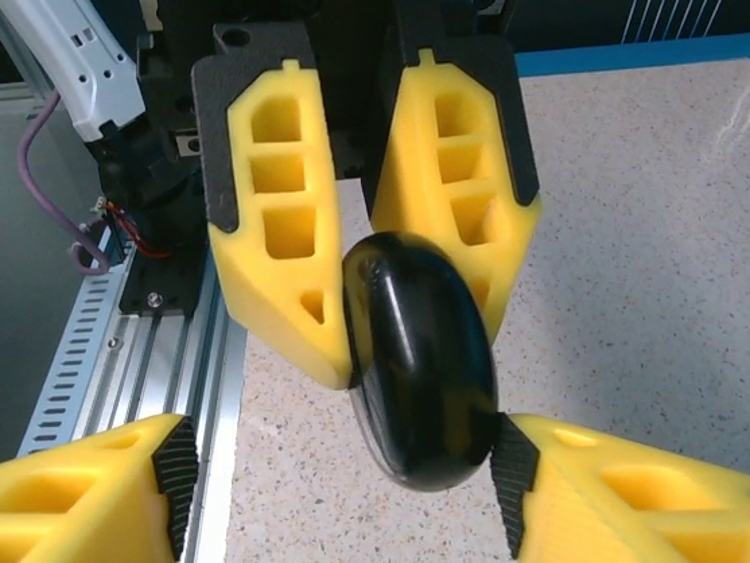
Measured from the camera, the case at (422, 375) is 8.3 centimeters away.
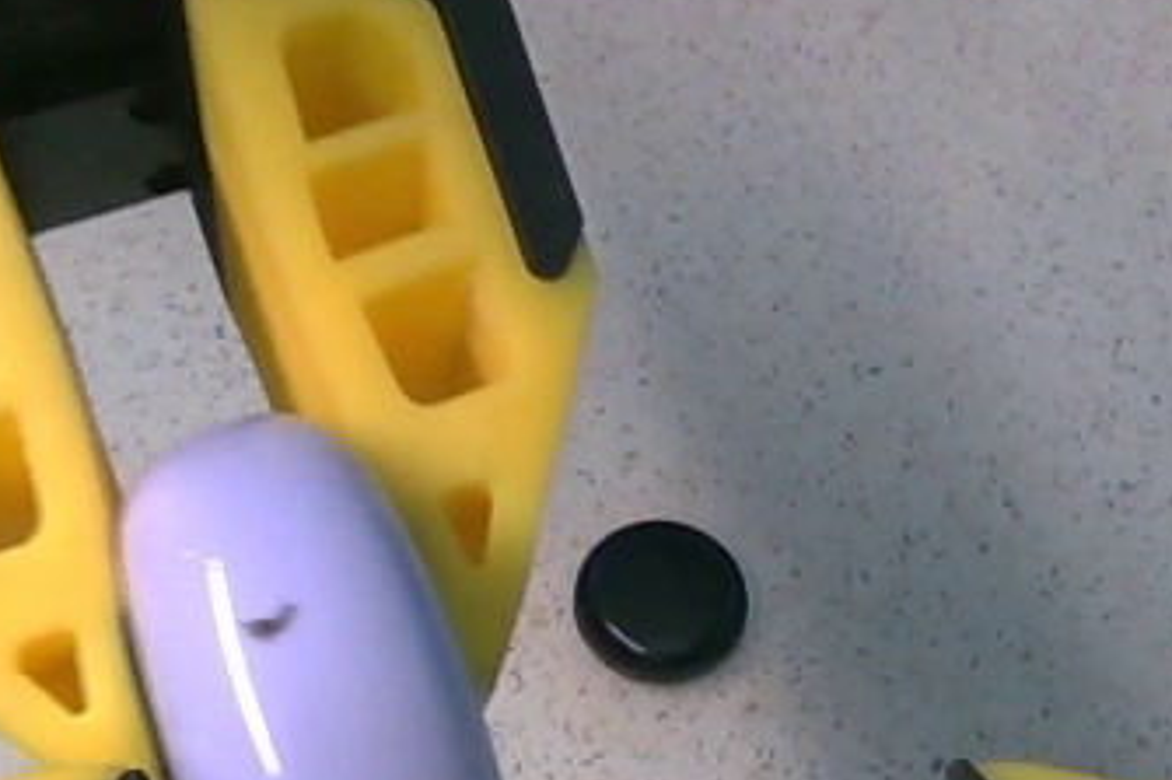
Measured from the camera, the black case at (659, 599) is 38.3 centimeters away.
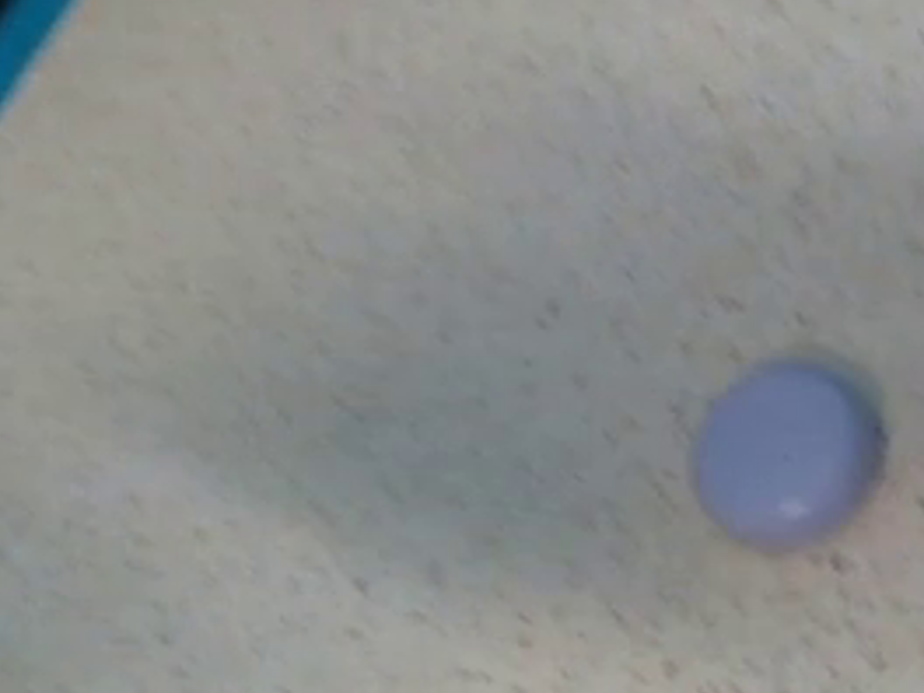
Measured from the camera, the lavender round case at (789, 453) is 34.8 centimeters away.
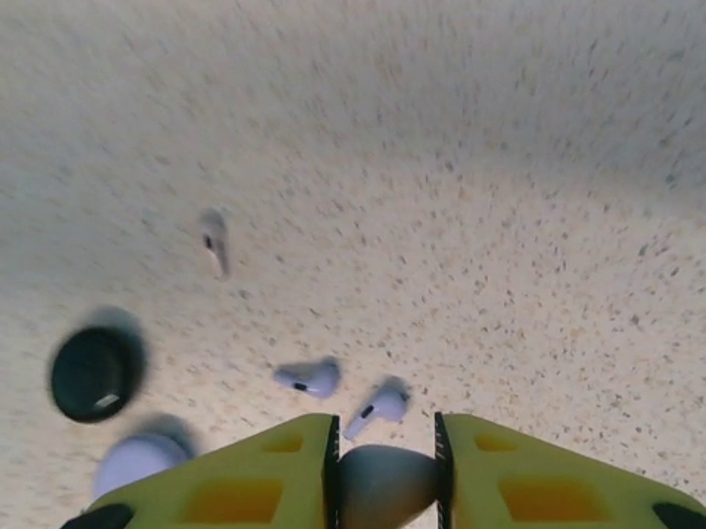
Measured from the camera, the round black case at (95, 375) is 28.5 centimeters away.
